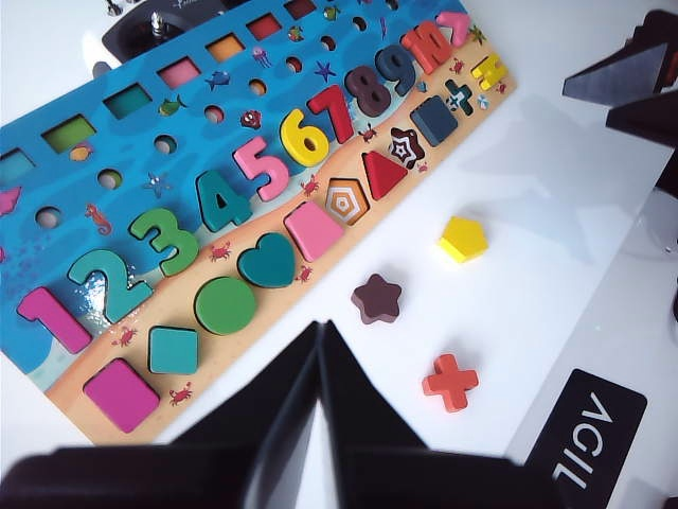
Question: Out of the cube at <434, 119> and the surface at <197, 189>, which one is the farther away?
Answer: cube at <434, 119>

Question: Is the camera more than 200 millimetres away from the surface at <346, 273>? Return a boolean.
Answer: True

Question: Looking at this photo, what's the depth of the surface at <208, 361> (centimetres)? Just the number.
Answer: 29.1

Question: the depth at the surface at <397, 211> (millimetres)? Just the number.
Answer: 373

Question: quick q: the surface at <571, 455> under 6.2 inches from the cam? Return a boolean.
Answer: False

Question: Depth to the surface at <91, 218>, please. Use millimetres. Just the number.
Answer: 282

